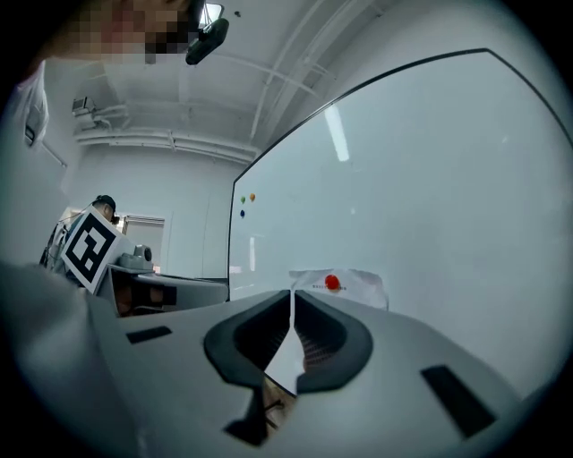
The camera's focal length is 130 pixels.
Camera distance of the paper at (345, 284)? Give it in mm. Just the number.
219

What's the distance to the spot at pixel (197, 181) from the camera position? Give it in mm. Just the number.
1665

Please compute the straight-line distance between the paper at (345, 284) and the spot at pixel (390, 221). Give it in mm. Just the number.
132

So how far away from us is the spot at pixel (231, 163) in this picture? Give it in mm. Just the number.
1994

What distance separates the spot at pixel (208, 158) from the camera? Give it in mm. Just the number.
1798

